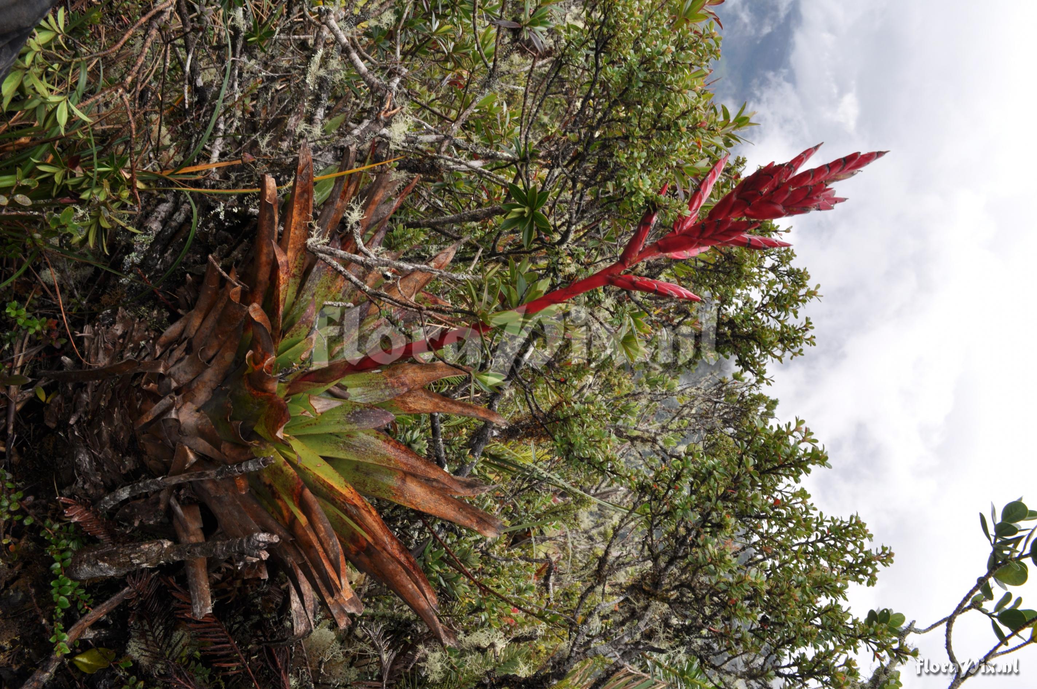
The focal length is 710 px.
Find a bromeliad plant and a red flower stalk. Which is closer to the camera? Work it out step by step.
Bromeliad plant: pixel (345, 402), depth: about 86.9 cm
Red flower stalk: pixel (685, 236), depth: about 74.0 cm
Depths: 74.0 < 86.9
Answer: red flower stalk
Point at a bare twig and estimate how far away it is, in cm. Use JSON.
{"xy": [161, 555], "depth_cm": 82.5}
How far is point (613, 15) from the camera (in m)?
1.058
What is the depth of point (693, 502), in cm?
110.4
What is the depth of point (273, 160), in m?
1.027
